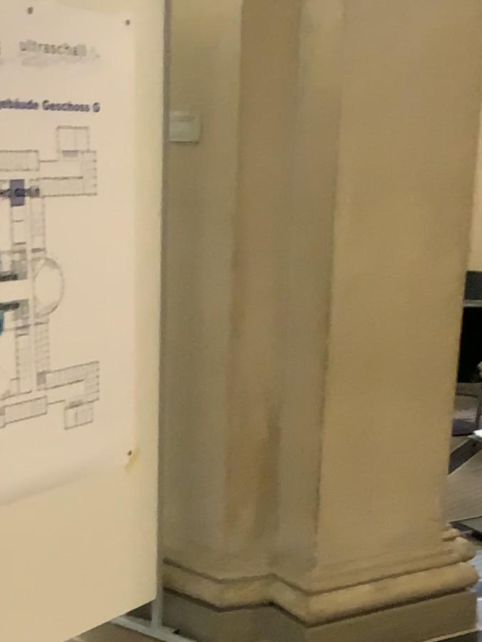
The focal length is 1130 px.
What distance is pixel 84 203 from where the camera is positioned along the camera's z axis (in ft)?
9.97

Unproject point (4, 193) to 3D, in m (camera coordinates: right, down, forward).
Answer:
(-0.58, -0.31, 2.79)

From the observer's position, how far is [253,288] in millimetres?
3385

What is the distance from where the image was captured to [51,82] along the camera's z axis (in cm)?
289

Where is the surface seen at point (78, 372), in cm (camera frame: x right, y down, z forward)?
(-45, 14, 309)

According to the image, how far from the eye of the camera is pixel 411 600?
11.6 feet

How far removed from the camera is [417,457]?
3576 millimetres

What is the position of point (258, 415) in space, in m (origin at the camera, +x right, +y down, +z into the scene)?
(0.05, 0.29, 3.44)

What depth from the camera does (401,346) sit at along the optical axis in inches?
136

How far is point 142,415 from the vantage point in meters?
3.38

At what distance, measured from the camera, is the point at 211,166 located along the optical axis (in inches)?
131

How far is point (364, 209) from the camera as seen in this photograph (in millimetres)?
3340
